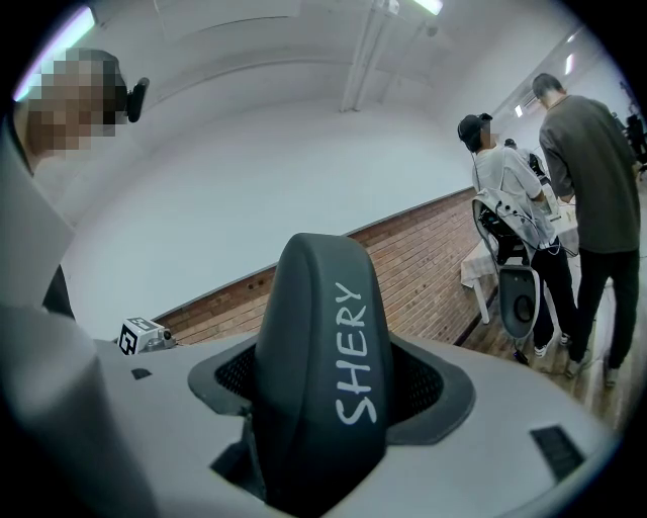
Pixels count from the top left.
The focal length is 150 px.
distance from camera to the dark grey oblong case near (321, 344) (mm):
63
camera depth of point (227, 319) (mm):
898
depth to point (227, 221) (mm):
905
camera-to-point (404, 145) distance (mm):
1367
nearer to lens (point (370, 233) / point (277, 327)):
point (277, 327)
point (309, 151) depth (from camera) (mm):
1131
estimated depth of point (256, 274) (mm):
991
